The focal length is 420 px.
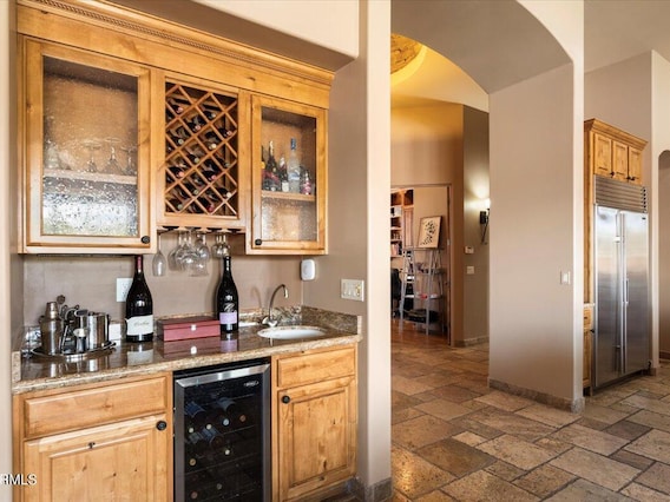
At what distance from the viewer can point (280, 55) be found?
2.31 metres

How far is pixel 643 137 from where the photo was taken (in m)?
4.87

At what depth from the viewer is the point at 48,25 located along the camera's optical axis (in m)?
1.75

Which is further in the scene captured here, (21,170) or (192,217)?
(192,217)

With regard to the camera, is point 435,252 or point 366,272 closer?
point 366,272

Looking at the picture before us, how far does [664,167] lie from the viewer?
5517 mm

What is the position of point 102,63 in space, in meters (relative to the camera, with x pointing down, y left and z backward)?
(-0.86, 1.06, -1.88)

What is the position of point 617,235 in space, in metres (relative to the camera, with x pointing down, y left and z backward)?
(-0.16, -2.88, -4.29)

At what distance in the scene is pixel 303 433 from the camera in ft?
6.97

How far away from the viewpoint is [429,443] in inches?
117

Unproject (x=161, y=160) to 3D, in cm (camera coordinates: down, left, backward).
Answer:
(-44, 85, -202)

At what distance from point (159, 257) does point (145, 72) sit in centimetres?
95

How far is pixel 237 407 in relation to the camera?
76.7 inches

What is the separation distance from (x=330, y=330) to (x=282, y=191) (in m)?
0.88

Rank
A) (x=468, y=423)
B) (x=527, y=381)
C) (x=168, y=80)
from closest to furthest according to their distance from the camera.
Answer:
1. (x=168, y=80)
2. (x=468, y=423)
3. (x=527, y=381)

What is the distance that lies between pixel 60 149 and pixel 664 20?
17.7ft

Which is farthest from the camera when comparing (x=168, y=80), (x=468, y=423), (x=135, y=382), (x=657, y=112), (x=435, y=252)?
(x=435, y=252)

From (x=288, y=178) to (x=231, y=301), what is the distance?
805 mm

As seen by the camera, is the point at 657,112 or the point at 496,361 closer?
the point at 496,361

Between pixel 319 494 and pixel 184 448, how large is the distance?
2.66 ft

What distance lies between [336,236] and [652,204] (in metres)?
4.36

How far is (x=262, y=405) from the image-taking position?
2.01 metres

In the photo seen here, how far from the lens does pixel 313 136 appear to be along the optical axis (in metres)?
2.55
